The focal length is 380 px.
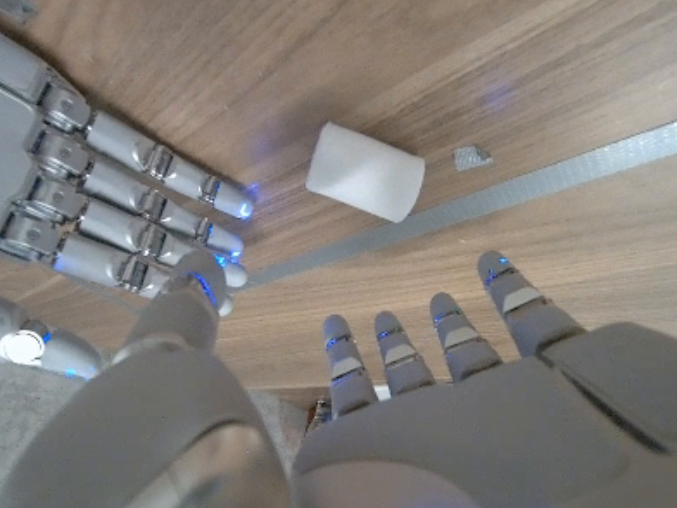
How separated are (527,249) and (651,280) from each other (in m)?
0.08

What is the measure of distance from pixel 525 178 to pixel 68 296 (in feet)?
1.65

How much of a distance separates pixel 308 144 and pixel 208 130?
0.06 m

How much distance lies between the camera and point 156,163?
0.22m

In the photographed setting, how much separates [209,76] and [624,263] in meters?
0.26

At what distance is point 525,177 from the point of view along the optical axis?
20.5 cm

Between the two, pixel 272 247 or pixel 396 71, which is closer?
pixel 396 71

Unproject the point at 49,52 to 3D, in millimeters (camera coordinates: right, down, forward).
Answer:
(-145, -92, 200)

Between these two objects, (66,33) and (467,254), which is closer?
(66,33)

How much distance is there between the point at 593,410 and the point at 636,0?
5.71 inches

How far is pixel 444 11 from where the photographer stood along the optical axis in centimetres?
15.4

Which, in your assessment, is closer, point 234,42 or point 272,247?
point 234,42

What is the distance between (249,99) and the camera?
7.87 inches

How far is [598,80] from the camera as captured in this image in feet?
0.53

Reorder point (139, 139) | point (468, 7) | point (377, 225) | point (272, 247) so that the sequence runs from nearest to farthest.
point (468, 7), point (139, 139), point (377, 225), point (272, 247)

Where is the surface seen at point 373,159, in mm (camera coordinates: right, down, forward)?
(17, -40, 187)

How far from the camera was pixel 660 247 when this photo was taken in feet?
0.74

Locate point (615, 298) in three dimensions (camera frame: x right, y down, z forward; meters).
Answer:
(0.195, 0.029, 0.270)

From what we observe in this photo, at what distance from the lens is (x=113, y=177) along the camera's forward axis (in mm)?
207

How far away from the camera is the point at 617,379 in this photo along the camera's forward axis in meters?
0.06

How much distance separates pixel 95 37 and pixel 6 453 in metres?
0.57

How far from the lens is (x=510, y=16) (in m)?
0.15

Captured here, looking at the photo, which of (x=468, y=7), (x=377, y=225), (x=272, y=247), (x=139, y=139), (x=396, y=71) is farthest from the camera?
(x=272, y=247)
